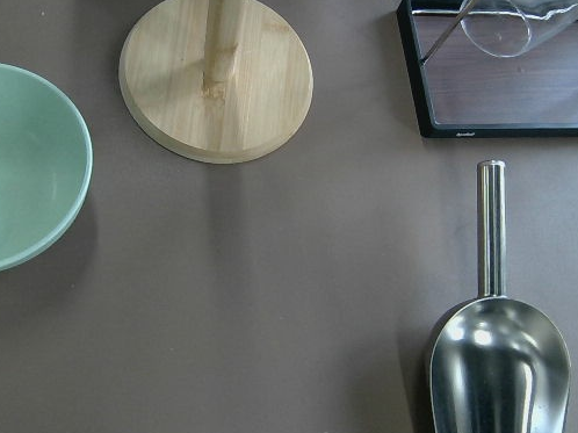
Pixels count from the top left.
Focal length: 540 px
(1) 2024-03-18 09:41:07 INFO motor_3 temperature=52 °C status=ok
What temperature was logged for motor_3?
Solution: 52 °C
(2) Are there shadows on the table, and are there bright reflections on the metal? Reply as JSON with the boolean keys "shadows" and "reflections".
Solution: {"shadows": true, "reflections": true}
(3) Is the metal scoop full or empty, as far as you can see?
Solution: The part of the scoop in view is empty.
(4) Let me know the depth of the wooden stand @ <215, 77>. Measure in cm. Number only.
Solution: 39.4
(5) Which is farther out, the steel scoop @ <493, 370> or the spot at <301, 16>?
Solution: spot at <301, 16>
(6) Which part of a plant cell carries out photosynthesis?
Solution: The chloroplast
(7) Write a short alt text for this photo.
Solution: A grey-brown tabletop seen from above, with a pale green bowl, a round wooden stand, a steel scoop and a dark tray holding clear glassware.
